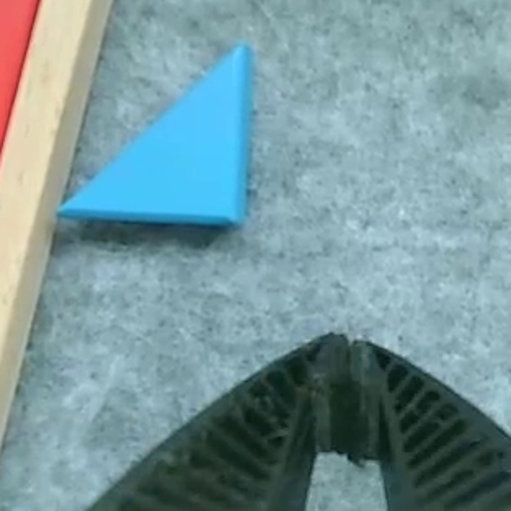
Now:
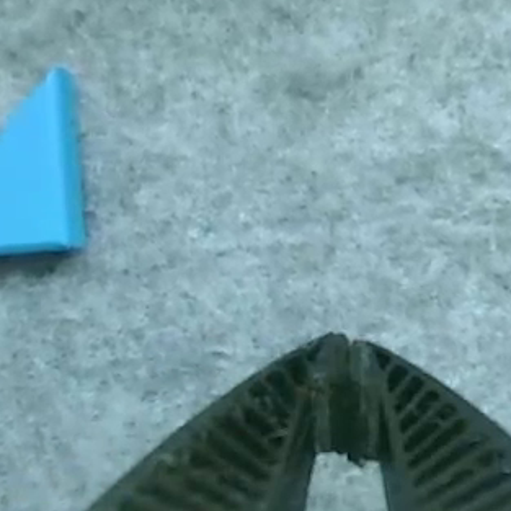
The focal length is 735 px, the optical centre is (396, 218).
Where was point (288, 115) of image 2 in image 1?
[460, 118]
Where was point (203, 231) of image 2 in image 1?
[362, 223]
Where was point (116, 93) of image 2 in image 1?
[292, 76]
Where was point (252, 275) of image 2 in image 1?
[405, 273]
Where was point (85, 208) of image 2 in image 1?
[248, 186]
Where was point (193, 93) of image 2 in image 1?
[366, 85]
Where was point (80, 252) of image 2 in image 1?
[237, 229]
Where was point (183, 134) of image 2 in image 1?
[352, 124]
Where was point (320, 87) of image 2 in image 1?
[494, 95]
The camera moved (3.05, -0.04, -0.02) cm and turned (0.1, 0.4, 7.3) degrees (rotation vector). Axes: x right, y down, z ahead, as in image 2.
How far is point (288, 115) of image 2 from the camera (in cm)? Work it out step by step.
In image 1: (460, 118)
Lens distortion: small
Without the rotation = (460, 118) rotated by (-0.1, -0.4, -7.3) degrees = (442, 112)
Shift in x = 442 - 288 = 154 px
Pixels from centre = 442 - 396 = 46 px
Depth = (focal length × move right - pixels from centre × move ahead) / shift = (735 × 3.05 - 46 × (-0.02)) / 154 = (2241.75 - (-0.92)) / 154 = 2242.67 / 154 = 14.6 cm
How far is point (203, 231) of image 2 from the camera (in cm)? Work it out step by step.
In image 1: (362, 223)
Lens distortion: small
Without the rotation = (362, 223) rotated by (-0.1, -0.4, -7.3) degrees = (358, 229)
Shift in x = 358 - 203 = 155 px
Pixels from centre = 358 - 396 = -38 px
Depth = (focal length × move right - pixels from centre × move ahead) / shift = (735 × 3.05 - (-38) × (-0.02)) / 155 = (2241.75 - 0.76) / 155 = 2240.99 / 155 = 14.5 cm
